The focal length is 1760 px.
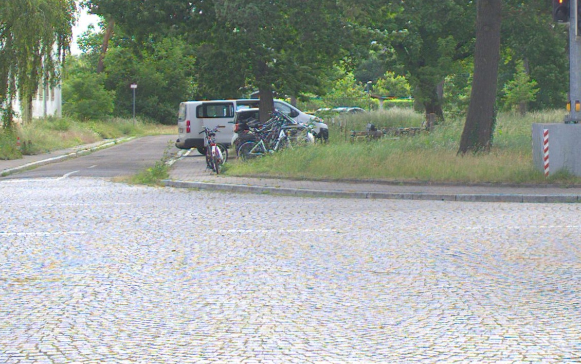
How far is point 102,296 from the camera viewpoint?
45.6 ft

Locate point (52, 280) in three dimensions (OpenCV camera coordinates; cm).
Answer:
(-207, 85, 1538)

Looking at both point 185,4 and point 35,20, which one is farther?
point 35,20

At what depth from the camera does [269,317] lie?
12.5 metres

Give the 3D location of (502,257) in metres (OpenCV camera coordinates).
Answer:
(2.10, 0.75, 17.52)

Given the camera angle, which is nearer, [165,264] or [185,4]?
[165,264]

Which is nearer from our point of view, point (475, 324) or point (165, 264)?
point (475, 324)

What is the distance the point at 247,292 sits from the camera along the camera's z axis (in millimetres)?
14203

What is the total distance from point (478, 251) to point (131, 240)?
13.2 ft

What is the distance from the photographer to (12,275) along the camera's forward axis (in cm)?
1614

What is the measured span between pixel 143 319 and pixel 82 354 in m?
1.70

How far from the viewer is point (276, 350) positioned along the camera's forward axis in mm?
10877

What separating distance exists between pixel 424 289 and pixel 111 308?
2788mm

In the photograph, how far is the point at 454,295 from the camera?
1390 cm

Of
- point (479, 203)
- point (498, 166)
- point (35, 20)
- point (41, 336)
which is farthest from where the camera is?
point (35, 20)

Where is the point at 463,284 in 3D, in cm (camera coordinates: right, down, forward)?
(145, 85, 1477)

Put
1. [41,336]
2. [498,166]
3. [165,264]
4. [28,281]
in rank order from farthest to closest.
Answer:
1. [498,166]
2. [165,264]
3. [28,281]
4. [41,336]

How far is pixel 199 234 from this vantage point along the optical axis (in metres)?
20.5

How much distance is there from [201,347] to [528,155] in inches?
1109

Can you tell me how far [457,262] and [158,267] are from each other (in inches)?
116

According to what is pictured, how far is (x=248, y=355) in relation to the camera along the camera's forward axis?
10.7m

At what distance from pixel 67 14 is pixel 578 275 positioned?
153ft

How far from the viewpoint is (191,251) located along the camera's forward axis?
18.2 m
